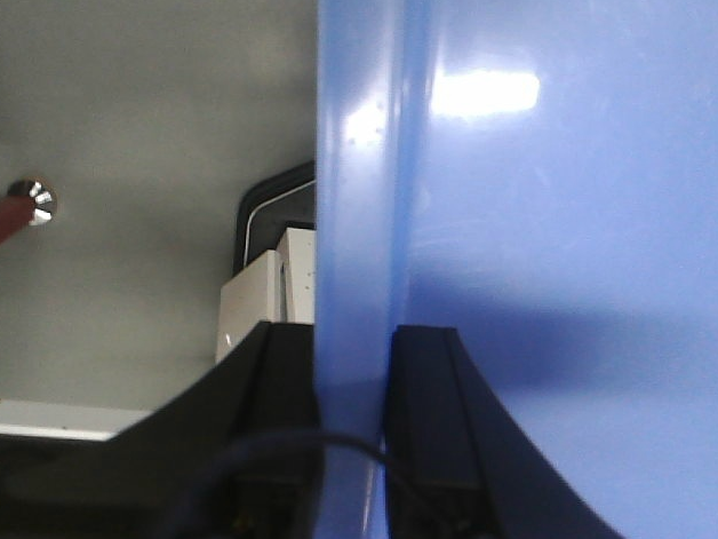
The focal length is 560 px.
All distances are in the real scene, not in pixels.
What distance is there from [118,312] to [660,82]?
110.3cm

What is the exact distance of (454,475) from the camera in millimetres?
75

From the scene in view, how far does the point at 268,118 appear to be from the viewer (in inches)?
37.67

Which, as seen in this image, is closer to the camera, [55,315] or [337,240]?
[337,240]

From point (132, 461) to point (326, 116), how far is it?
0.058 meters

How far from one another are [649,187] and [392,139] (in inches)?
2.66

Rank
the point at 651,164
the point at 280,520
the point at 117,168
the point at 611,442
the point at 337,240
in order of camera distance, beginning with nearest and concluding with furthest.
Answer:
the point at 280,520 < the point at 337,240 < the point at 651,164 < the point at 611,442 < the point at 117,168

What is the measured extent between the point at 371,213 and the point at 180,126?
2.942 ft

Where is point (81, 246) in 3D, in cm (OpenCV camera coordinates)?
(-50.7, -4.2, 102.6)

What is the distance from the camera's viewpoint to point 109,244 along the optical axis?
103.5 centimetres

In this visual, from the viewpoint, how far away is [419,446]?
0.080m

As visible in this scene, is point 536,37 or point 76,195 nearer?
point 536,37

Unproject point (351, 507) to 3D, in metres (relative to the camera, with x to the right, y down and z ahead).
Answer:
(-0.002, 0.047, 0.115)

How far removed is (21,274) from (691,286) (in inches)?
46.09

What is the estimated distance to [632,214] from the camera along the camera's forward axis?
13.2 centimetres

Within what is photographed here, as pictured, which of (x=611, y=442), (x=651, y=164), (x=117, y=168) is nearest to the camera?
(x=651, y=164)

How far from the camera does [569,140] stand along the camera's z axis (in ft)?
0.408

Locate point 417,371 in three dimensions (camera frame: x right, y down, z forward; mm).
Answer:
(10, 17, 97)

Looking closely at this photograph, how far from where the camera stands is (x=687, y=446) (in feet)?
0.530

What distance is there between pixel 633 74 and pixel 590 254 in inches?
1.60

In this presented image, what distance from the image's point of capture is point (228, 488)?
7.2 cm

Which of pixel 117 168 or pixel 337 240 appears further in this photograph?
pixel 117 168

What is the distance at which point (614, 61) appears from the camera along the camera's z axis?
11.9 cm
